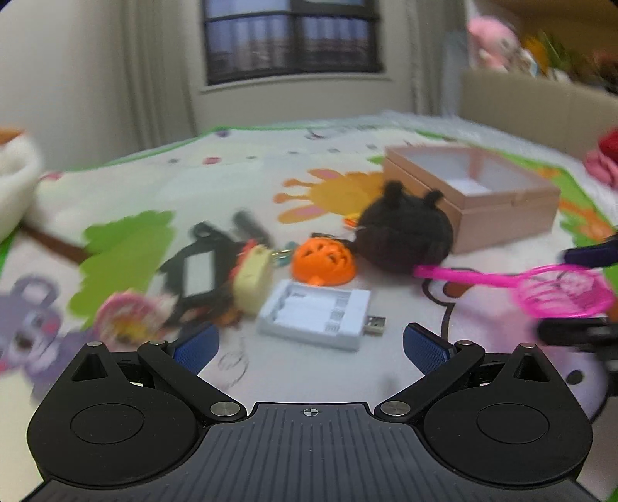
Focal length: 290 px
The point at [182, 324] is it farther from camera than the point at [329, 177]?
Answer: No.
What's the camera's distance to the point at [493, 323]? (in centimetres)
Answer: 19.4 cm.
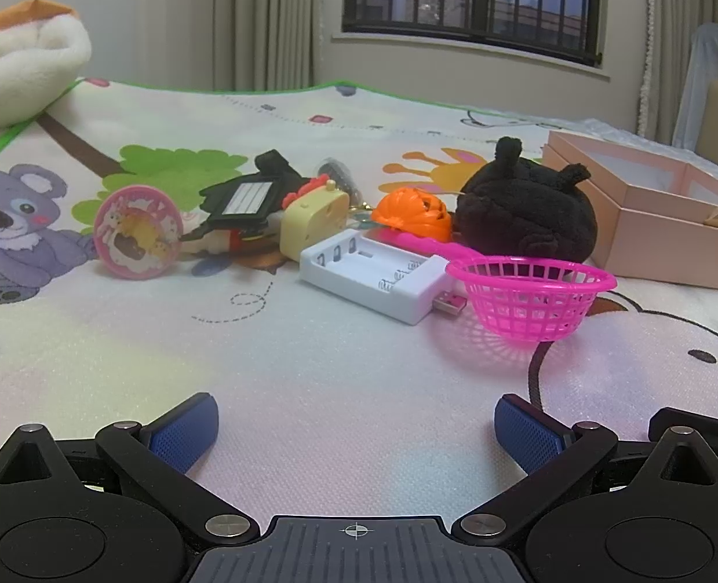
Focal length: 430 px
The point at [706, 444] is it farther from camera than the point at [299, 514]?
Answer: No.
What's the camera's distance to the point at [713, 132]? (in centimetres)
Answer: 110.5 cm.
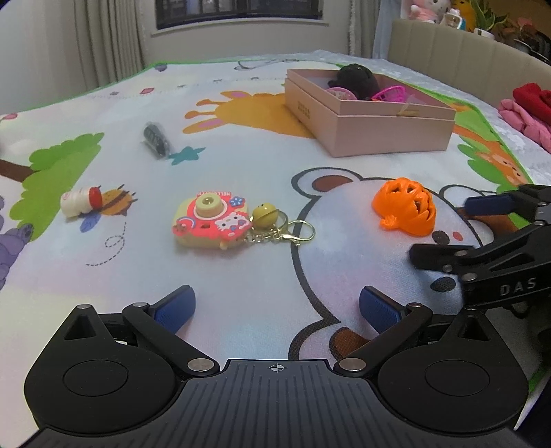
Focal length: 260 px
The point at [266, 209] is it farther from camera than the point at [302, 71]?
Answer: No.
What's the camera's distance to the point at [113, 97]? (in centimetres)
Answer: 51.3 cm.
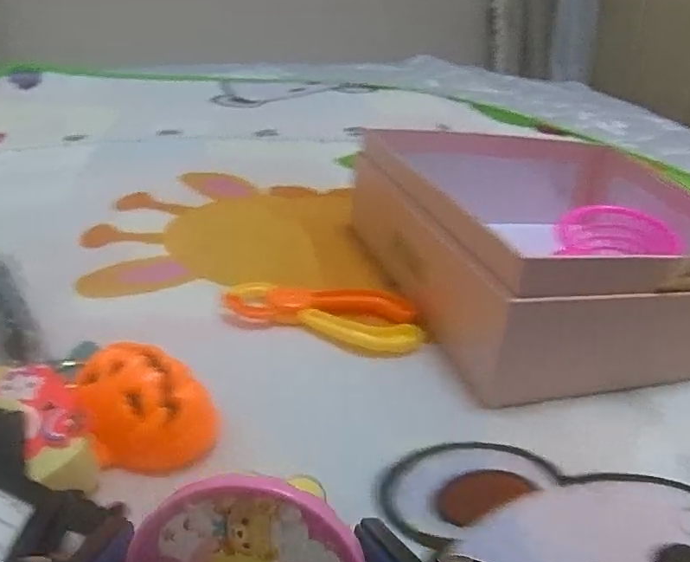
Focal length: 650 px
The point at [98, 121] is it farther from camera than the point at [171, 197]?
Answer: Yes.
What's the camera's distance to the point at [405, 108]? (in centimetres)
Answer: 78.3 cm.
